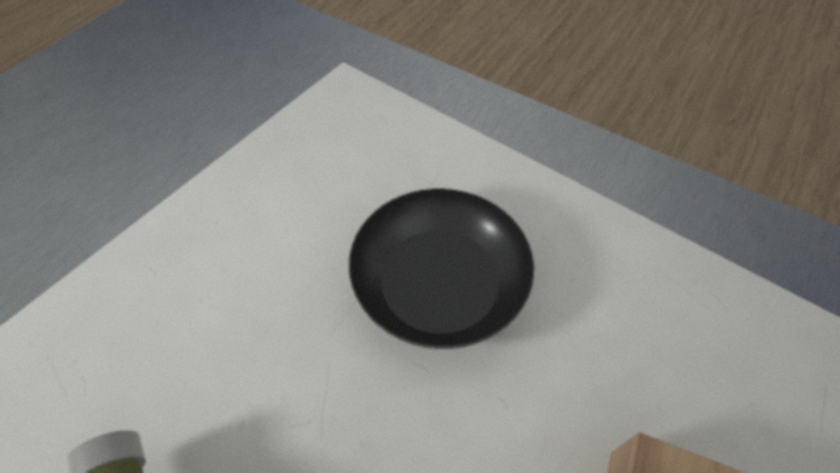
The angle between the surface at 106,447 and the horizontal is 25°.
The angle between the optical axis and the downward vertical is 34°.
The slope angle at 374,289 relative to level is 37°.
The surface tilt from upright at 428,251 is 90°.
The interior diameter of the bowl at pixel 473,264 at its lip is 11 cm.
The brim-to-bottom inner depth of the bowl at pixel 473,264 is 2 cm.
